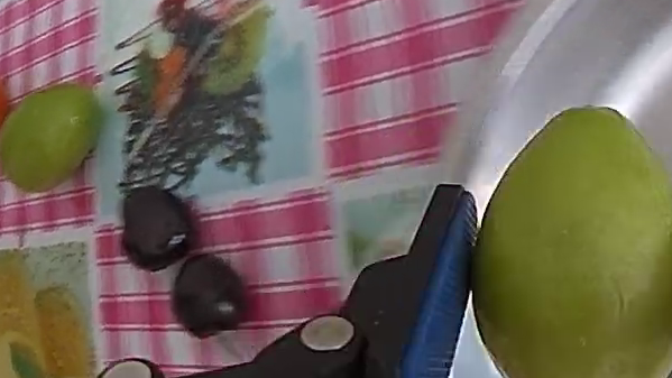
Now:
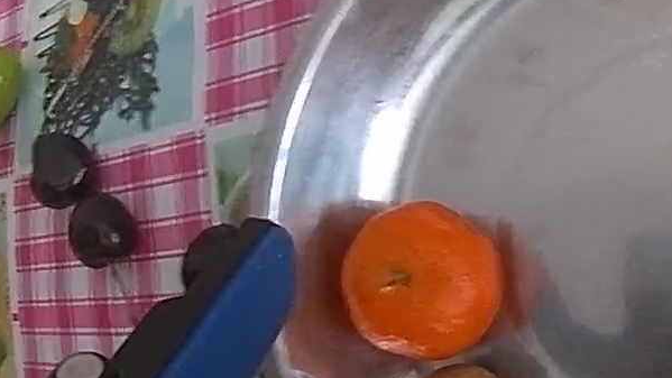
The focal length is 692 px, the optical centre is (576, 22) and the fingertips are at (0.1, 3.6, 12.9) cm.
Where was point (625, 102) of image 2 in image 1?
out of view
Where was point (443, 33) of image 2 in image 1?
[622, 80]
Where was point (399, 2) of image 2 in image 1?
[579, 48]
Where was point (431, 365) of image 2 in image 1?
out of view
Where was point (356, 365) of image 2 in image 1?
out of view
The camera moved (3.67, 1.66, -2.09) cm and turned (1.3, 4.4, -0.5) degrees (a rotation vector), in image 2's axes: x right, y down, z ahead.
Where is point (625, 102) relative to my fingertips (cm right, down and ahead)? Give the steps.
Same point in image 1: out of view, so can't triangulate
Estimated depth ≈ 19.2 cm
Right of the camera = (x - centre x) × depth / focal length = (625 - 576) × 19.2 / 692 = 1.4 cm
Down from the camera = (y - centre y) × depth / focal length = (102 - 22) × 19.2 / 692 = 2.2 cm
From the fingertips = (right, down, depth) - fingertips = (1.4, 2.2, 19.2) - (0.1, 3.6, 12.9) = (1.3, -1.4, 6.3) cm
Between the fingers? no
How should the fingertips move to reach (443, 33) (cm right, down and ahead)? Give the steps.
Same point in image 1: (622, 80)
Lens distortion: small
Without the rotation = (622, 80) rotated by (-1.3, -4.4, 0.5) degrees = (568, 96)
Shift in x = 568 - 443 = 125 px
Pixels from centre = 568 - 576 = -8 px
Depth = (focal length × move right - pixels from centre × move ahead) / shift = (692 × 3.67 - (-8) × (-2.09)) / 125 = (2539.64 - 16.72) / 125 = 2522.92 / 125 = 20.2 cm
Right of the camera = (x - centre x) × depth / focal length = (443 - 576) × 20.2 / 692 = -3.9 cm
Down from the camera = (y - centre y) × depth / focal length = (33 - 22) × 20.2 / 692 = 0.3 cm
From the fingertips = (right, down, depth) - fingertips = (-3.9, 0.3, 20.2) - (0.1, 3.6, 12.9) = (-4.0, -3.3, 7.3) cm
Between the fingers? no
